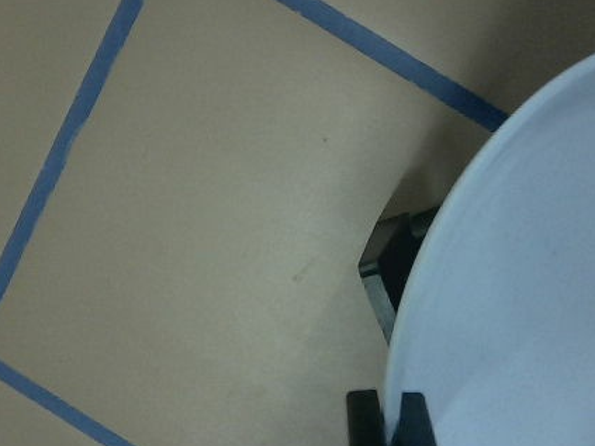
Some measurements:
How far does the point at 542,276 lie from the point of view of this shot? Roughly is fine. 19 centimetres
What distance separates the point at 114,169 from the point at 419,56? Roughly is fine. 15 centimetres
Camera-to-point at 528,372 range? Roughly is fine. 19 centimetres
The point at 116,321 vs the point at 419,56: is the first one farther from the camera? yes
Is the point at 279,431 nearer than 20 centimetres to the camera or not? no
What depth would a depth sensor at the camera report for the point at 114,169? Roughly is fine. 31 centimetres
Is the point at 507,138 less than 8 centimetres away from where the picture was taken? no
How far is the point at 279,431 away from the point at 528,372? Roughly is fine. 16 centimetres
